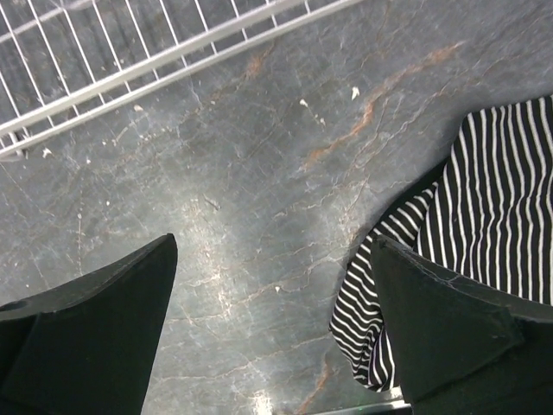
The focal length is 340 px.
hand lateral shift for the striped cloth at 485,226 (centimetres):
right by 18.2
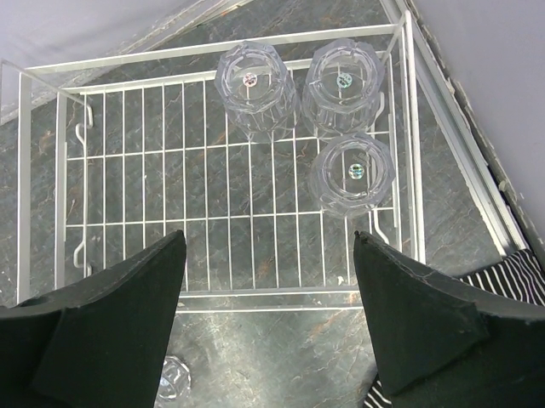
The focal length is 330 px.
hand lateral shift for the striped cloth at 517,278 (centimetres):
right by 28.8
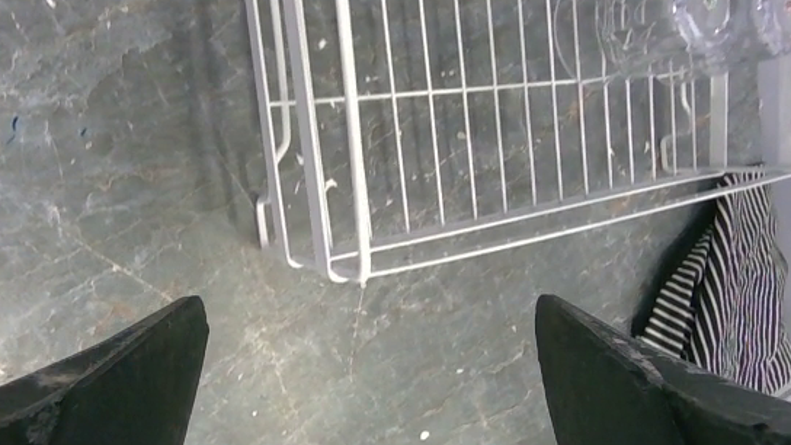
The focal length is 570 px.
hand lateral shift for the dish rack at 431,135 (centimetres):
right by 4.3
